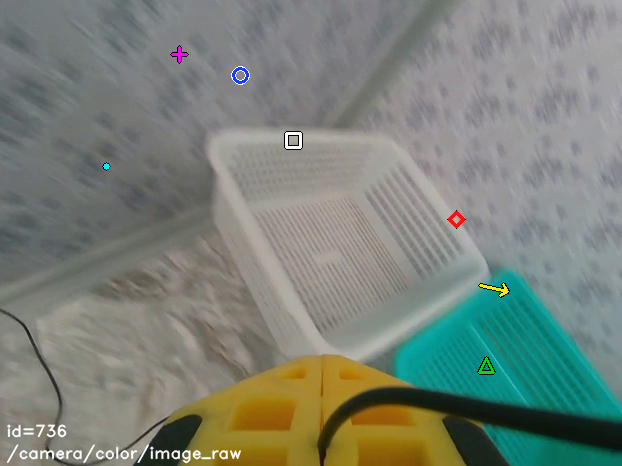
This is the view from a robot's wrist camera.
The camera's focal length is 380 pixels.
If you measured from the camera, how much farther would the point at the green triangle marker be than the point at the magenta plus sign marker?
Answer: 30 cm
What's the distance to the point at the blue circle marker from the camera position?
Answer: 34 cm
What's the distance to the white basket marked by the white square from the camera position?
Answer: 46 cm
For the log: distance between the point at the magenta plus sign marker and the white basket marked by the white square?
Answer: 20 cm
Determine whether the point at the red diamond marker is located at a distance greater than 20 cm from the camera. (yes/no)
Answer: yes
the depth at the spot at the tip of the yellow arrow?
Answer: 57 cm
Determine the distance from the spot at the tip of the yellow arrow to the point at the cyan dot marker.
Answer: 55 cm
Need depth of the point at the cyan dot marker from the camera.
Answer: 31 cm
